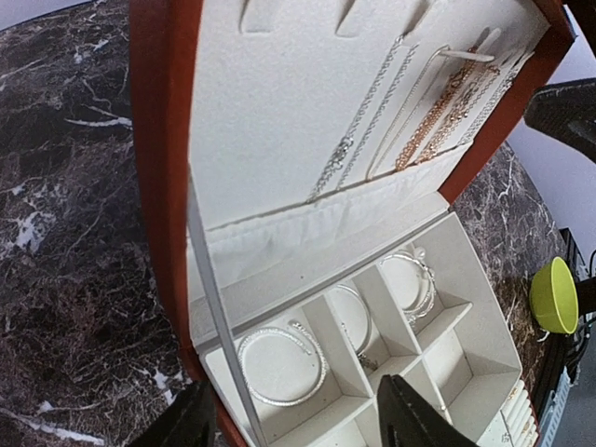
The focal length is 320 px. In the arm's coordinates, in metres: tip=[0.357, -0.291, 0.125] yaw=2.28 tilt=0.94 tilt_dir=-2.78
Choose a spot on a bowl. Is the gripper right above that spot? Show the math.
Bowl: at (553, 295)
Spot straight below the gripper: (223, 378)
Gap right in the image ≈ 0.391 m
Gap up in the image ≈ 0.055 m
Image right, in the arm's axes = (cos(yaw), sin(yaw)) = (cos(2.28), sin(2.28)) = (-0.651, 0.759)
Image up, in the arm's axes = (-sin(yaw), cos(yaw)) = (-0.759, -0.651)
Move = gap right · image right + gap up · image up = 0.391 · (-0.651, 0.759) + 0.055 · (-0.759, -0.651) = (-0.296, 0.261) m
New position = tip + move = (0.357, -0.291) + (-0.296, 0.261) = (0.061, -0.030) m
Distance to move = √((-0.296)² + 0.261²) = 0.395 m
Lined up (within 0.02 m)? 0.395 ≥ 0.02, so no
